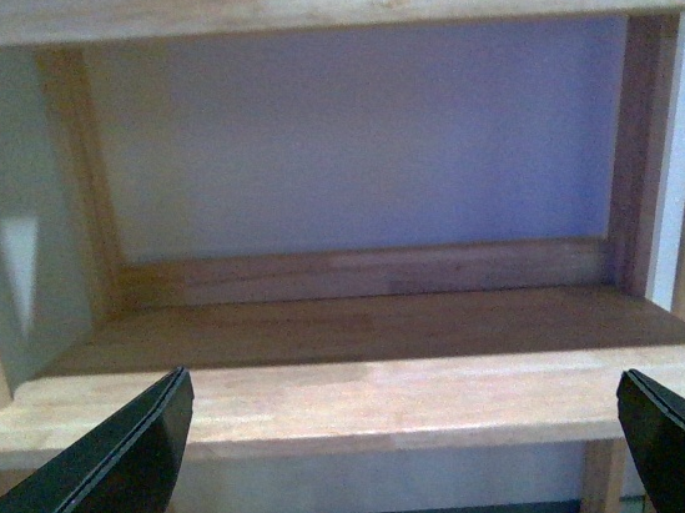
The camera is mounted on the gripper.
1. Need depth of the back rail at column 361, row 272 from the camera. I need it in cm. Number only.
61.6
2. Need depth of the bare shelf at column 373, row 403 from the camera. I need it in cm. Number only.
38.8
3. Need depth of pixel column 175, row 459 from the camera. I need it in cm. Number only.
9.3
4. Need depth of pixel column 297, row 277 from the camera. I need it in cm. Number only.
62.0
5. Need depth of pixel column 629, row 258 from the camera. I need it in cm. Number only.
57.9
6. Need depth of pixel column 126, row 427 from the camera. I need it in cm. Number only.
8.2
